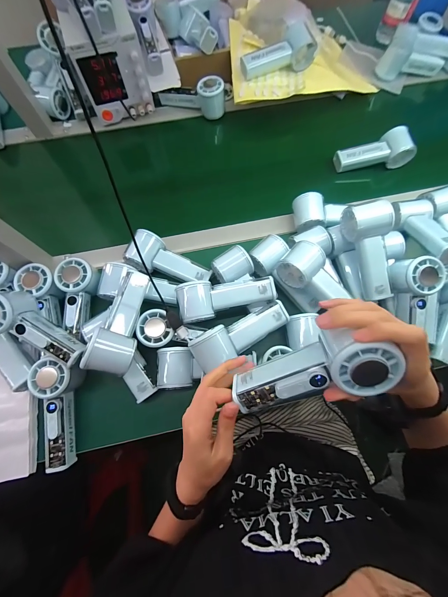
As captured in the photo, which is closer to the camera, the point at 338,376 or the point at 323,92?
the point at 338,376

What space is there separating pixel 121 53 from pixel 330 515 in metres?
0.77

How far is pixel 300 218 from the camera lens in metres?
0.48

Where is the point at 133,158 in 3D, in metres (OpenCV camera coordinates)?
(-0.246, -0.381, 0.699)

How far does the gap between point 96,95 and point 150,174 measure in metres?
0.24

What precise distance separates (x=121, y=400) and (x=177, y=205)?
63.9 centimetres

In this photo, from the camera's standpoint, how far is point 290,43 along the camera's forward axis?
1.742 feet

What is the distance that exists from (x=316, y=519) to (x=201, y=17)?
0.94m

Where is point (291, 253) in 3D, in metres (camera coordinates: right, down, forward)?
(0.105, -0.070, 0.401)

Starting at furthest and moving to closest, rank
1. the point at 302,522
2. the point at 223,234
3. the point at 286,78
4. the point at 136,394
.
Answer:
the point at 286,78, the point at 223,234, the point at 136,394, the point at 302,522

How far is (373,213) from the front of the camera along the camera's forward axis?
15.21 inches

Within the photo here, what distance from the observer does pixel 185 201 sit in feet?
2.81

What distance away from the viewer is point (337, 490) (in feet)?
1.02

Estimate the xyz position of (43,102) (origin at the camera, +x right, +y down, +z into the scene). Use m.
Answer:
(-0.380, -0.415, 0.541)

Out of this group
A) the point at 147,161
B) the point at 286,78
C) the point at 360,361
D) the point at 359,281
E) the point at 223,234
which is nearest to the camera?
the point at 360,361

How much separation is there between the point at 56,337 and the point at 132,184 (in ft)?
1.80

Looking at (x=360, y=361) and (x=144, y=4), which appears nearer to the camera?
(x=360, y=361)

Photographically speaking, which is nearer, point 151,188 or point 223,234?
point 223,234

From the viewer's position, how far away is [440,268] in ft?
1.25

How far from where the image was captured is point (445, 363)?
39.9 centimetres

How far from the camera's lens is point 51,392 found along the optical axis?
14.47 inches

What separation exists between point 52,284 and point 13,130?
450 millimetres

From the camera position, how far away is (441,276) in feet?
1.25
